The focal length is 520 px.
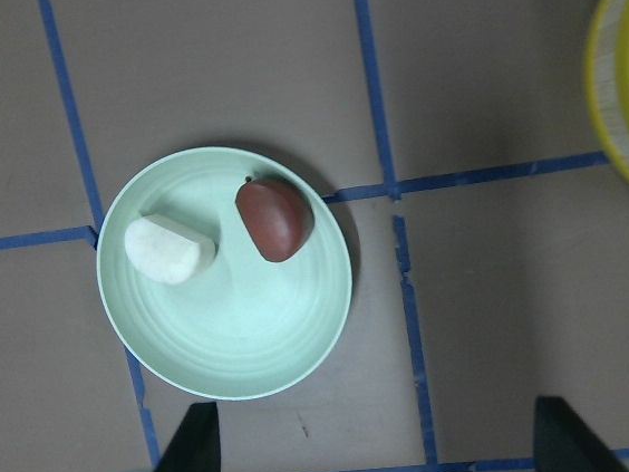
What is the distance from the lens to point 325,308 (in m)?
0.409

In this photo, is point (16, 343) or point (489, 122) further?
point (16, 343)

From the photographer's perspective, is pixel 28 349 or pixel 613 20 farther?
pixel 28 349

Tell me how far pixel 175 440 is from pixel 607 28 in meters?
0.382

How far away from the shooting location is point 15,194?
437 mm

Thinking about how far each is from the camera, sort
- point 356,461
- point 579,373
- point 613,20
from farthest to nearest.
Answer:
point 356,461 → point 579,373 → point 613,20

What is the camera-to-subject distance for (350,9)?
1.229 feet

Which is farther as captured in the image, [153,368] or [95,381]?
[95,381]

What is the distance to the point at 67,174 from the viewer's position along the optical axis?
429 millimetres

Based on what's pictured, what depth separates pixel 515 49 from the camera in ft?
1.198

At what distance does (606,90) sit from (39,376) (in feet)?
1.685

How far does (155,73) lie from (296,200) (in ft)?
0.492

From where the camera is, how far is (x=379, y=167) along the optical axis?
0.394 m

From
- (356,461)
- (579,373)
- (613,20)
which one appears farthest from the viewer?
(356,461)

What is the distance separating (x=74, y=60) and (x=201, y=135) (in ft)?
0.377

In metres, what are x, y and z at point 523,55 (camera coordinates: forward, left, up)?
(0.365, -0.150, 0.130)

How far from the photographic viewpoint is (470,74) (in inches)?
14.66

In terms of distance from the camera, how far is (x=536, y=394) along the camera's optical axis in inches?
16.25

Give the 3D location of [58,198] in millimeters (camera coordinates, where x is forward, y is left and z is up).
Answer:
(434, 211, 31)

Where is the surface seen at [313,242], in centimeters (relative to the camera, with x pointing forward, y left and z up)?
(40.3, 0.0, -0.5)

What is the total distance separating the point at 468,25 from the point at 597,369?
11.16 inches

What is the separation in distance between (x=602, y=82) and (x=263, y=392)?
34.1 cm

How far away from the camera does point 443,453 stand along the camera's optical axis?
433 mm
